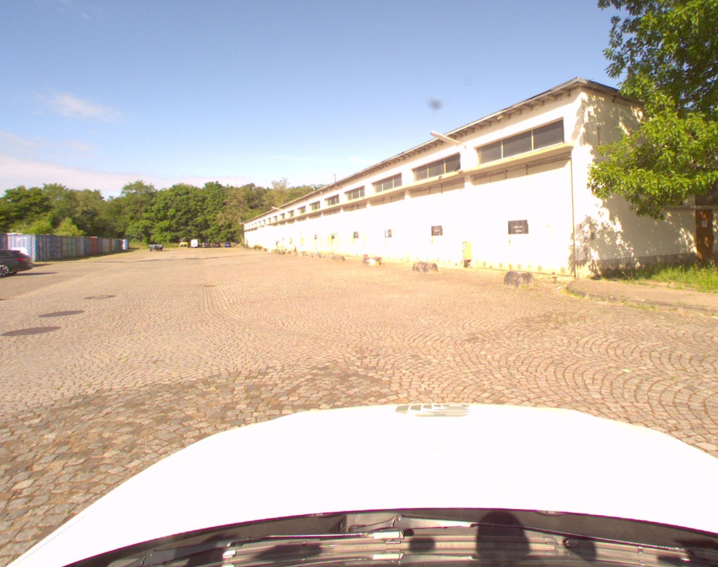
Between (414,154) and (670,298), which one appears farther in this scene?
(414,154)

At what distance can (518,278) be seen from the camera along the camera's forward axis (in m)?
11.7

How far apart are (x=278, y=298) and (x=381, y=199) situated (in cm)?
1602

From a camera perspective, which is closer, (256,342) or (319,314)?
(256,342)

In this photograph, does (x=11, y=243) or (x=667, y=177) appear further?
(x=11, y=243)

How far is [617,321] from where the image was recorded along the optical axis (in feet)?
24.1

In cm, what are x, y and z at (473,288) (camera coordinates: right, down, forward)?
(314, 12, 1208)

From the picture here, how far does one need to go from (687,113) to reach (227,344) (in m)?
9.79

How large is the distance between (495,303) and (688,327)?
3857mm

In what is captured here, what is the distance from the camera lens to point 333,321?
8.66 m

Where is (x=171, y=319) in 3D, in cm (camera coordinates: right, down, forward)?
(-376, 68, 1022)

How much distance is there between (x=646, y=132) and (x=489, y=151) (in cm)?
1030

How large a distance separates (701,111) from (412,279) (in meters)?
9.27

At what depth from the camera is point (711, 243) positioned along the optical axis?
1383 cm

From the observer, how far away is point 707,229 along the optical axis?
13.7 metres

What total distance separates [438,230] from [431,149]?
373 centimetres

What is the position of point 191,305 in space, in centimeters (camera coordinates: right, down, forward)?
(-415, 49, 1251)

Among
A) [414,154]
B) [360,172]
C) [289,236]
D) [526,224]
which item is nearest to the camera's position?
[526,224]

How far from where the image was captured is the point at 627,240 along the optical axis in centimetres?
1257

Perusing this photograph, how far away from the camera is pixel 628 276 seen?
36.7ft

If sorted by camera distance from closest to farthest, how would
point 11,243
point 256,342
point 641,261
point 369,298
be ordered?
point 256,342
point 369,298
point 641,261
point 11,243

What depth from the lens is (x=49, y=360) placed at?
7.10 m

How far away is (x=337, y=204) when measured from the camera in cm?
3677
